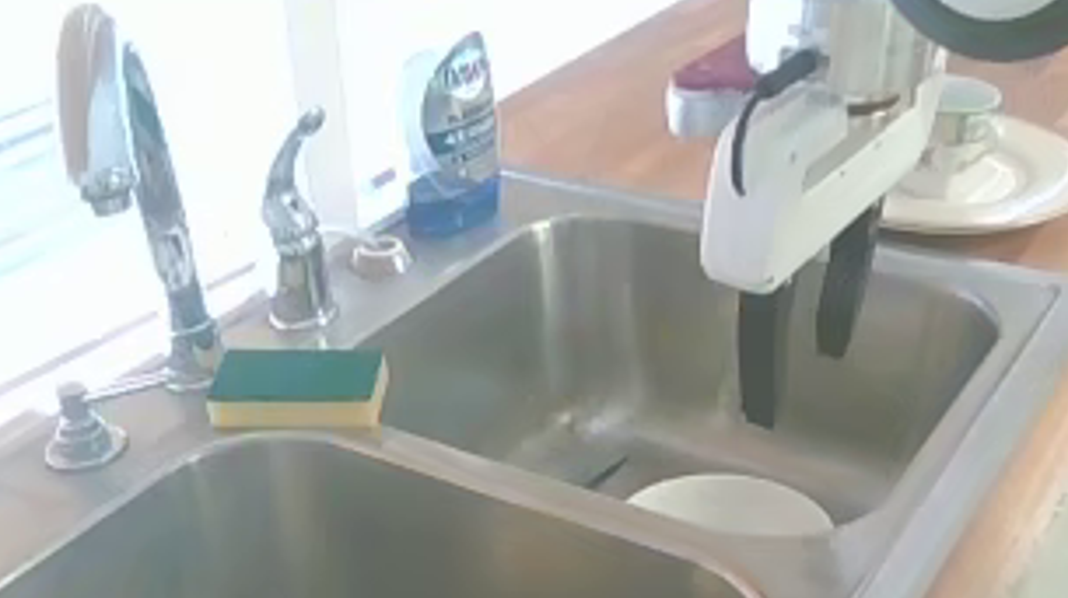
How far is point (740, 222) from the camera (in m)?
0.61
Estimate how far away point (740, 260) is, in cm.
62.0
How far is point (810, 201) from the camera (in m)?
0.64
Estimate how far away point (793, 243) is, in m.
0.64
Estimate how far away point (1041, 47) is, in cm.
50.5
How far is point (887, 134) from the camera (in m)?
0.70
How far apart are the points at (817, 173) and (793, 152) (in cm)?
4.2
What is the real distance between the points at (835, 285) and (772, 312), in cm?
10.4
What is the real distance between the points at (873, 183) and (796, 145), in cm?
11.3
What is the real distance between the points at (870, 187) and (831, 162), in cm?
5.5
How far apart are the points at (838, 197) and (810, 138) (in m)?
0.06
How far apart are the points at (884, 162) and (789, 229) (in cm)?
11.0
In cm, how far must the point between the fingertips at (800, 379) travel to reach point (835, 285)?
5.7
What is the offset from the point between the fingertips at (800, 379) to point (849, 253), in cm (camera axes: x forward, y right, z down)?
-0.7, 2.5, -6.8
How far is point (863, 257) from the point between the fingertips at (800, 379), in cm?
7.4
